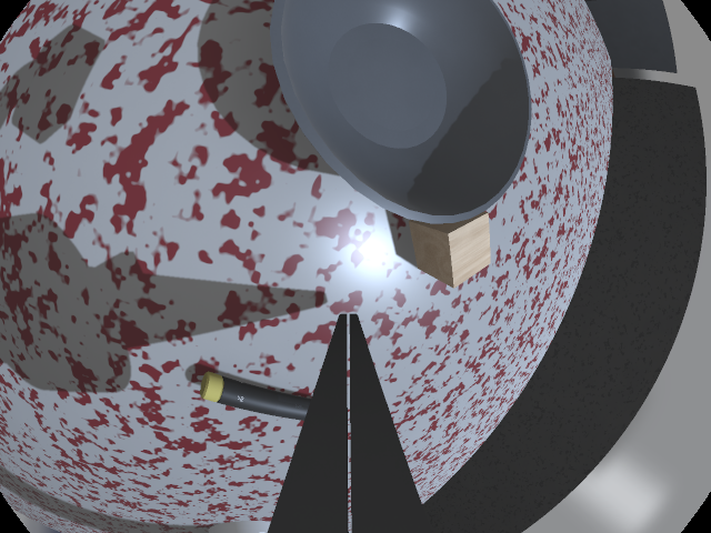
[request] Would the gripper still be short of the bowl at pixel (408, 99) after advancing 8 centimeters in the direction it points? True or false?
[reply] False
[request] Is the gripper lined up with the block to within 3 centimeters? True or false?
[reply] False
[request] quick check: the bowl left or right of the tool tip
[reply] Horizontally, the bowl is offset from the gripper to the right.
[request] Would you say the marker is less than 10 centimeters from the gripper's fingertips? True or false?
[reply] True
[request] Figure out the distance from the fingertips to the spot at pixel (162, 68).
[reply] The straight-line distance between the gripper tips and the spot at pixel (162, 68) is 13.7 centimeters.
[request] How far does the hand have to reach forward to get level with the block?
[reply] The remaining forward travel before the fingers are even with the block is 1.0 centimeters.
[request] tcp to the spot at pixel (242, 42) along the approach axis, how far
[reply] To be level with the spot at pixel (242, 42), the gripper must still advance 2.2 centimeters.
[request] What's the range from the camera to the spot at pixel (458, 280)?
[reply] The camera's distance to the spot at pixel (458, 280) comes out to 12.1 centimeters.
